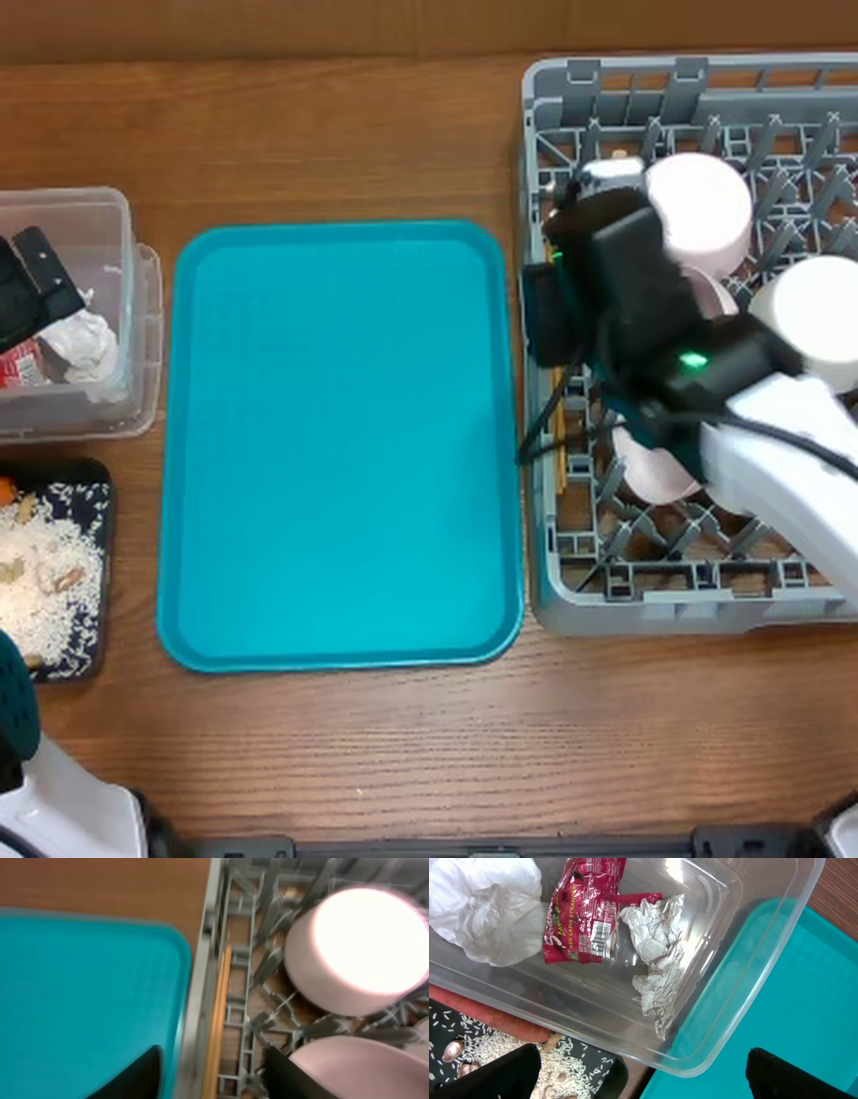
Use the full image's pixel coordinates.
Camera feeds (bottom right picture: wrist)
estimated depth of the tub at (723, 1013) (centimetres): 16.0
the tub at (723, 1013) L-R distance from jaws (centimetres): 5.9 right
